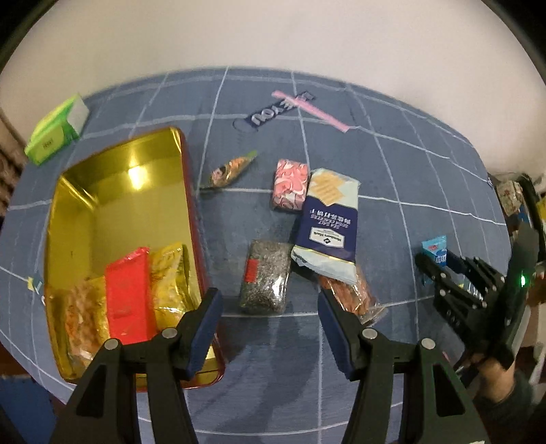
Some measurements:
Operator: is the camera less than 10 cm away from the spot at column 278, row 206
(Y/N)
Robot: N
